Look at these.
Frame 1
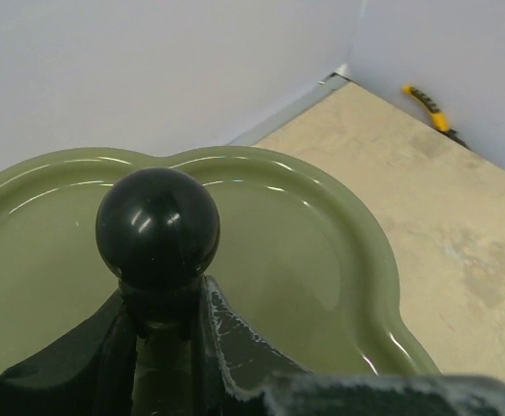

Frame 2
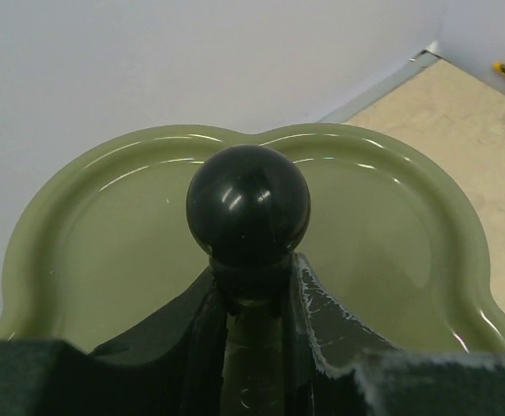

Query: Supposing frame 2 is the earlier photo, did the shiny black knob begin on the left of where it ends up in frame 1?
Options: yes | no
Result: no
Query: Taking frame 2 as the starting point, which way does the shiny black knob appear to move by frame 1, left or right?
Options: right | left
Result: left
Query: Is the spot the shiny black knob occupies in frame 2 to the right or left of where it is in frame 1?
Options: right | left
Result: right
